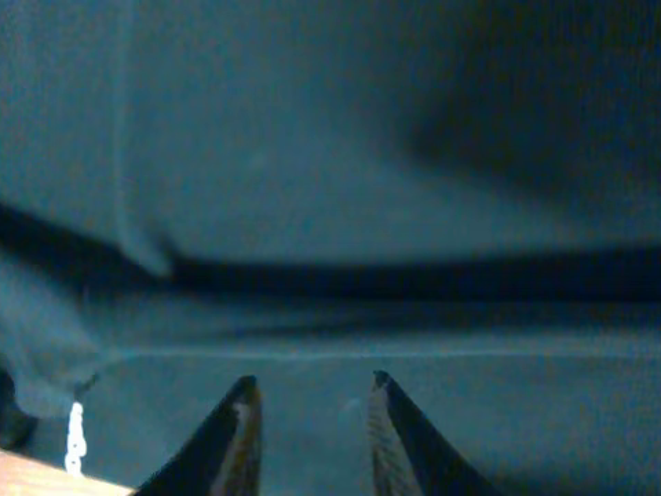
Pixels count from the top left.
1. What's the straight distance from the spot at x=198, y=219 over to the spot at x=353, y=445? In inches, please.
5 in.
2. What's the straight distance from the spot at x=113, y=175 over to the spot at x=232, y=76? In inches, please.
3 in.
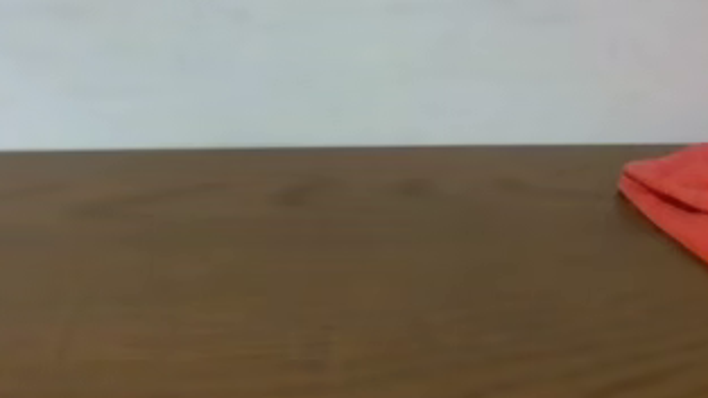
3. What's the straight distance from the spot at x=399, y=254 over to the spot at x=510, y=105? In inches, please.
8 in.
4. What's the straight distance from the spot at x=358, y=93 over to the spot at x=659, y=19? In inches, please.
9 in.
